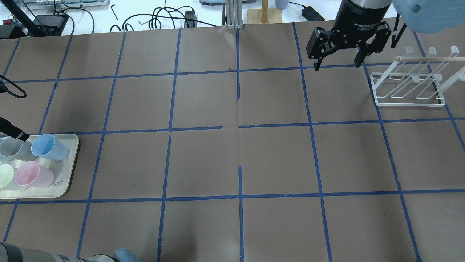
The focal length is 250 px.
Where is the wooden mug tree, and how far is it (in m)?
(264, 15), 1.144 m
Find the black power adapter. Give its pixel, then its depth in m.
(308, 13), 1.162 m
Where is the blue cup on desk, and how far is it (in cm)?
(281, 4), 117.9 cm
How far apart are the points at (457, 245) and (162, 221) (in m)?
0.839
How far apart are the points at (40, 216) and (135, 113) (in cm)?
43.8
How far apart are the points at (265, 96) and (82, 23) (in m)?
1.005
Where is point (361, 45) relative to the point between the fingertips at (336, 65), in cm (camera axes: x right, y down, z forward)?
1.9, -1.9, -7.6
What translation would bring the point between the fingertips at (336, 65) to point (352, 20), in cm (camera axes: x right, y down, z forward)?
-3.1, -3.8, -14.3
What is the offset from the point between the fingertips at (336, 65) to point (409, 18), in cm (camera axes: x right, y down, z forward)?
-3.8, 2.4, -29.3
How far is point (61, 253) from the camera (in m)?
0.745
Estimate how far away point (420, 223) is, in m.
0.728
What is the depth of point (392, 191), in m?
0.770
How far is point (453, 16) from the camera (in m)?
0.270
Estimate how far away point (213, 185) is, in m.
0.804
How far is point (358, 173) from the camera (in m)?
0.798
